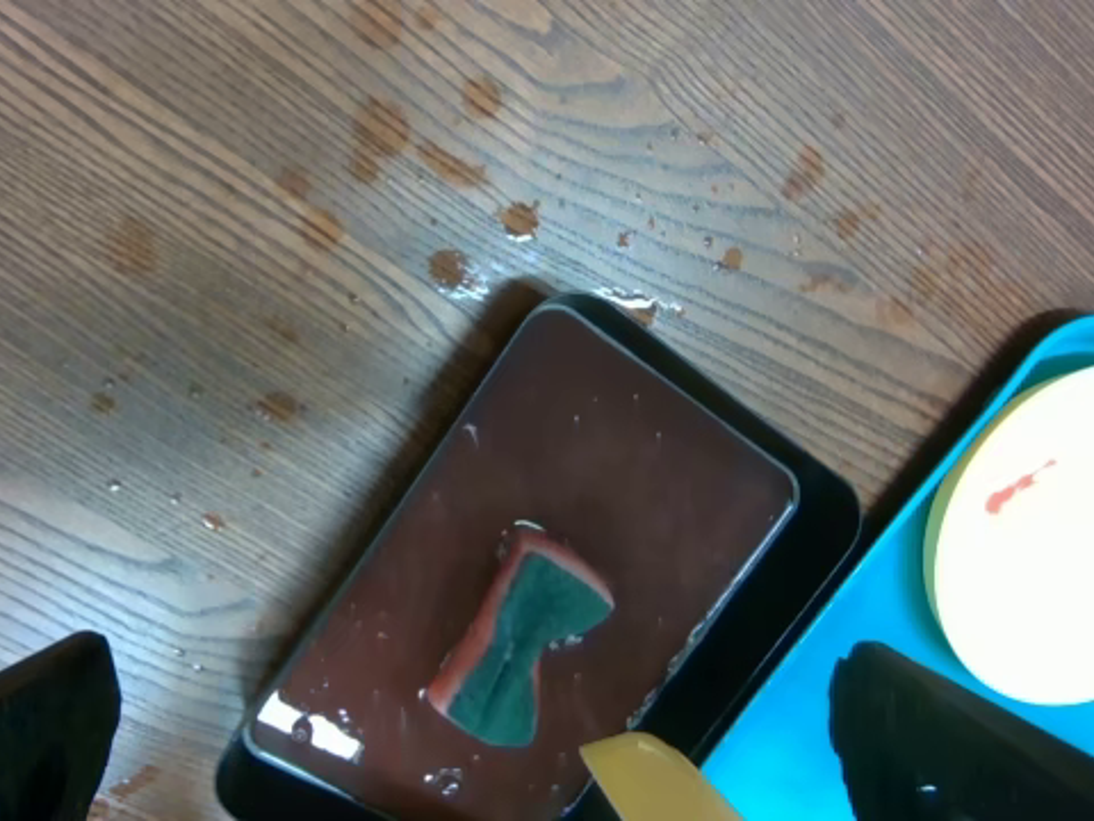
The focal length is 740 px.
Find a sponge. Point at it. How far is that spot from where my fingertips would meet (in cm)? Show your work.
Where the fingertips would meet: pixel (470, 674), depth ≈ 9.5 cm
Sponge: pixel (548, 600), depth ≈ 33.0 cm
Forward = object depth − fingertip depth = 33.0 − 9.5 = 23.5 cm
Right of the fingertips ≈ 3.2 cm
Down from the fingertips ≈ 5.0 cm
Distance = √(forward² + right² + down²) = √(23.5² + 3.2² + 5.0²) = 24.2 cm
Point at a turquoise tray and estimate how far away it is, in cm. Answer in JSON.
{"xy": [771, 767], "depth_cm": 40.0}
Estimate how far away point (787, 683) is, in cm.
39.0
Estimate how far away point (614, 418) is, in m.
0.342
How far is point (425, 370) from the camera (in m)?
0.327
